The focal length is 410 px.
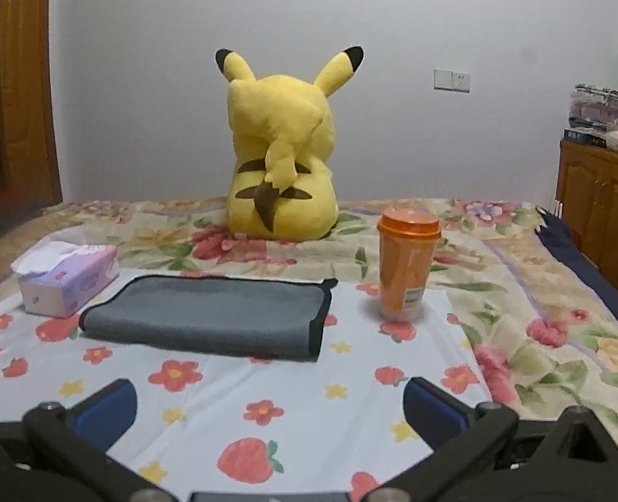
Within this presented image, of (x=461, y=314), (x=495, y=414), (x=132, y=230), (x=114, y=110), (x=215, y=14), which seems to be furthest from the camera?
(x=114, y=110)

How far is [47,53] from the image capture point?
62.97 inches

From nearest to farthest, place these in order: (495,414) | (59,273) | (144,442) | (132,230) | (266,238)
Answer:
(495,414) → (144,442) → (59,273) → (266,238) → (132,230)

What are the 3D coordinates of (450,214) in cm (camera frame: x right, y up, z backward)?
(37.7, 10.2, -103.3)

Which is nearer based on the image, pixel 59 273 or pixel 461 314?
pixel 59 273

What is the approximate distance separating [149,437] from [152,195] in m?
1.778

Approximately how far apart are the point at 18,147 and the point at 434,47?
6.447 feet

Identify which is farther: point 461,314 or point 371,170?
point 371,170

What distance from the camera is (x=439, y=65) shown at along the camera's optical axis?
1621 millimetres

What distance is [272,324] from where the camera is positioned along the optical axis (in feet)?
1.506

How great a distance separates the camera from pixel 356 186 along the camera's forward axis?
72.49 inches

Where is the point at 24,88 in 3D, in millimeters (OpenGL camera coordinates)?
(-1345, 836, -1496)

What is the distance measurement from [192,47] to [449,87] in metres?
1.168

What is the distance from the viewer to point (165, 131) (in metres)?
1.792

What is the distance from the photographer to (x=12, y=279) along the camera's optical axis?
614mm

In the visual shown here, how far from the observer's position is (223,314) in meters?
0.490

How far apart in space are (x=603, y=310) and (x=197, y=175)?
5.662ft

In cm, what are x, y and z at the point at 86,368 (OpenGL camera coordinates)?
(-24.5, -12.7, -38.6)

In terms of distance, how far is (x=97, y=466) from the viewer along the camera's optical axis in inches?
2.27

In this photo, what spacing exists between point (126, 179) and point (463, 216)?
160.3cm

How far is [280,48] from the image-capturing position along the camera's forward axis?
1641mm

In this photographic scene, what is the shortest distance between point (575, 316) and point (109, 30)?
2.128 meters
